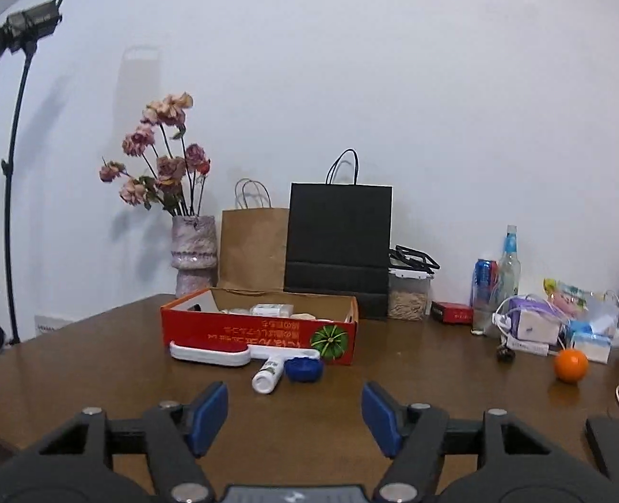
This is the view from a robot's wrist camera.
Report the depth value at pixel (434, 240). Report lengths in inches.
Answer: 36.5 inches
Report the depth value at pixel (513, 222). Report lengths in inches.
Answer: 34.5 inches
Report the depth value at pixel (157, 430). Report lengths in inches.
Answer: 2.8 inches
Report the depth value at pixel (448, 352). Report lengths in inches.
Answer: 23.9 inches
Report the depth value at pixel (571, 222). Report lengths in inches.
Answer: 32.9 inches
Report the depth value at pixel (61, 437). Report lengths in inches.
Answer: 2.4 inches
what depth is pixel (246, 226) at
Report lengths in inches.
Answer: 38.2 inches
